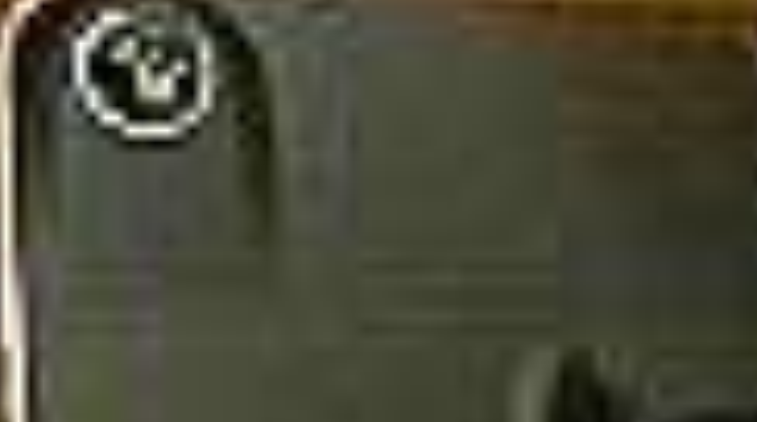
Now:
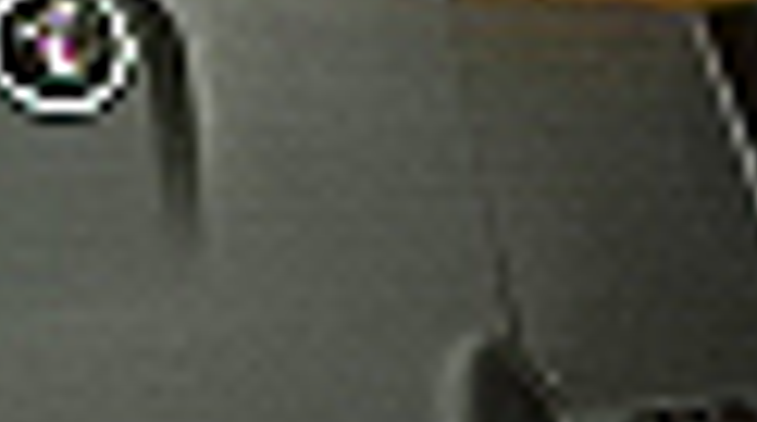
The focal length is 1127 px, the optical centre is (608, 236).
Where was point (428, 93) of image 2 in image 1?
[500, 113]
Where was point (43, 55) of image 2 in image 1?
[133, 81]
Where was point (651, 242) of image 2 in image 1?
[717, 255]
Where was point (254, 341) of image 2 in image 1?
[338, 358]
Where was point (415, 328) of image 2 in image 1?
[492, 344]
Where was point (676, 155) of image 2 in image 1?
[740, 169]
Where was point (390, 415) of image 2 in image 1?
out of view
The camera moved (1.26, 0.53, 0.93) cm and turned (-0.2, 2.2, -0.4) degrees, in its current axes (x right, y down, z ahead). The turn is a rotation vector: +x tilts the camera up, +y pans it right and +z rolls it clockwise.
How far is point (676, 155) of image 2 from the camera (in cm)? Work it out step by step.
Same point in image 1: (740, 169)
Lens distortion: small
With the camera's turn undone = (740, 169) rotated by (0.2, -2.2, 0.4) degrees = (697, 166)
Shift in x = 697 - 676 = 21 px
Pixels from centre = 697 - 608 = 89 px
Depth = (focal length · move right - pixels from centre · move ahead) / shift = (1127 · 1.26 - 89 · 0.93) / 21 = (1420.02 - 82.77) / 21 = 1337.25 / 21 = 63.7 cm
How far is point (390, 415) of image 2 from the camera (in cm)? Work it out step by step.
Same point in image 1: out of view, so can't triangulate
Depth by eye ≈ 45.9 cm
